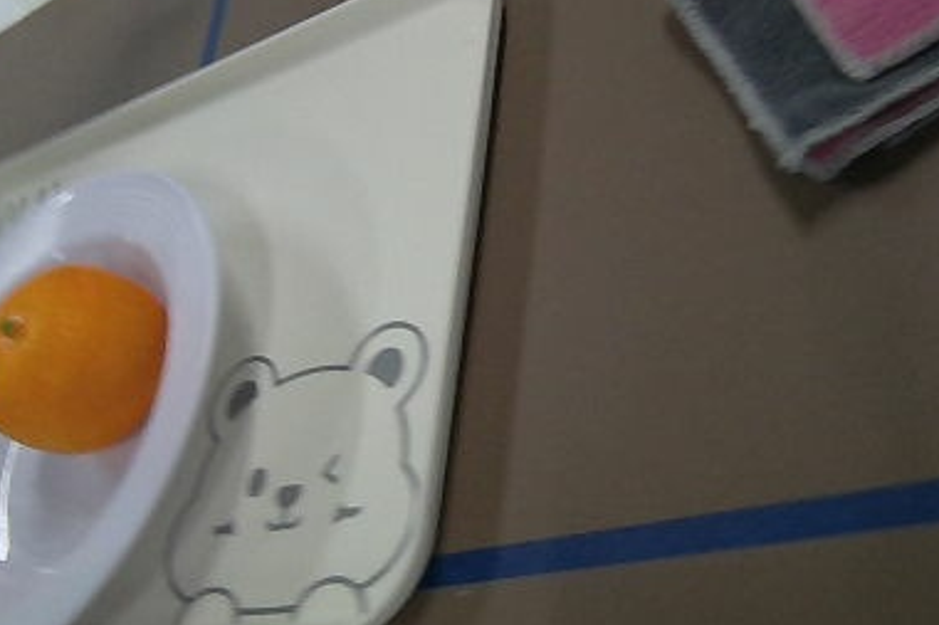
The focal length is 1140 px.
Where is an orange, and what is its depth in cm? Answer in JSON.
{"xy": [67, 359], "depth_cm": 41.6}
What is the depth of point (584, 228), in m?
0.36
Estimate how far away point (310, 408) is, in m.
0.40
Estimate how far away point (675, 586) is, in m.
0.29
